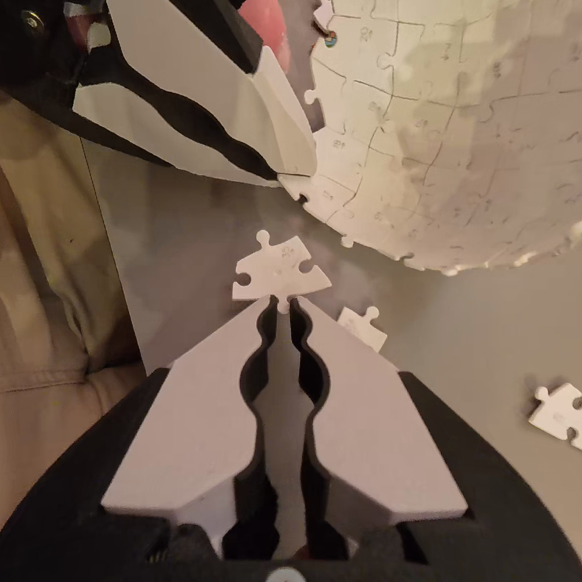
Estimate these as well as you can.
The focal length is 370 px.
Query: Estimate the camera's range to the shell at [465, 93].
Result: about 162 millimeters
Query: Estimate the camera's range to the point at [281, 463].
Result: about 153 millimeters
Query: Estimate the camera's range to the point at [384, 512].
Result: about 60 millimeters
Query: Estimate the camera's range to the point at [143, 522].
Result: about 57 millimeters
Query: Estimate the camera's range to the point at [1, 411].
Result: about 153 millimeters
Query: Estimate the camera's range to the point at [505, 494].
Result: about 63 millimeters
